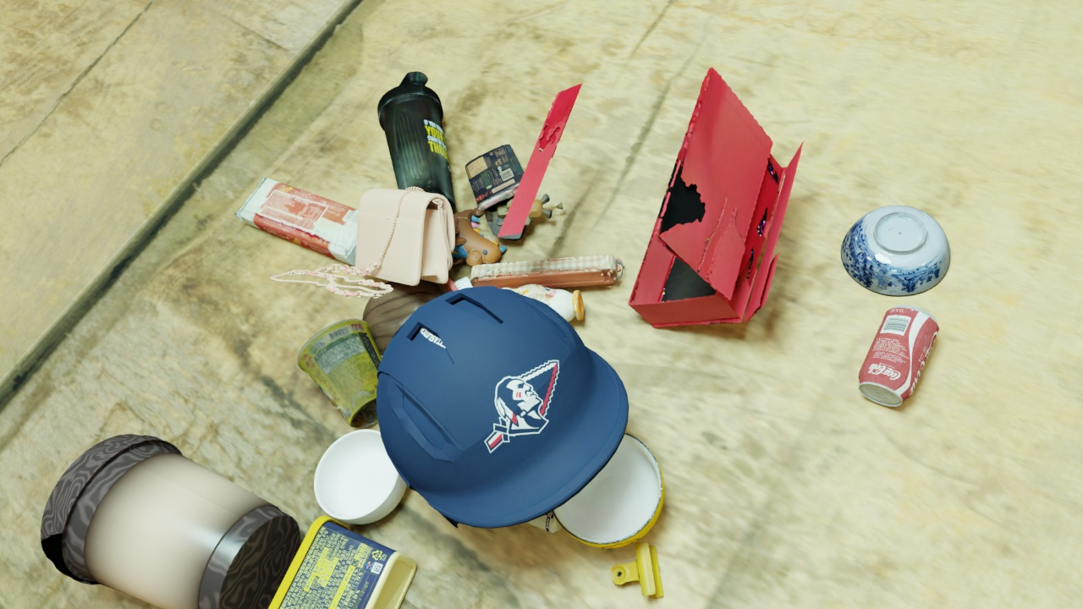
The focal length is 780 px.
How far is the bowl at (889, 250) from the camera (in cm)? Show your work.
Opposite edges: (840, 251), (949, 250)
Actual span across the line of sight ≈ 12.1 cm
Apparent span = √((949 − 840)² + (251 − 250)²) = 109 px
Depth = focal length × actual span ÷ apparent span = 780 × 12.1 ÷ 109 = 86.6 cm
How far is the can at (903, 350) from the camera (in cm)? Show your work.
Opposite edges: (918, 308), (875, 403)
Actual span across the line of sight ≈ 10.7 cm
Apparent span = √((918 − 875)² + (403 − 308)²) = 104 px
Depth = focal length × actual span ÷ apparent span = 780 × 10.7 ÷ 104 = 80.2 cm
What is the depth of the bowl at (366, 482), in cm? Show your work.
Opposite edges: (336, 439), (378, 520)
Actual span across the line of sight ≈ 10.5 cm
Apparent span = √((378 − 336)² + (520 − 439)²) = 91 px
Depth = focal length × actual span ÷ apparent span = 780 × 10.5 ÷ 91 = 90.0 cm
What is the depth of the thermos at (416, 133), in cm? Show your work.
Opposite edges: (411, 72), (454, 210)
Actual span across the line of sight ≈ 20.7 cm
Apparent span = √((454 − 411)² + (210 − 72)²) = 145 px
Depth = focal length × actual span ÷ apparent span = 780 × 20.7 ÷ 145 = 111.4 cm
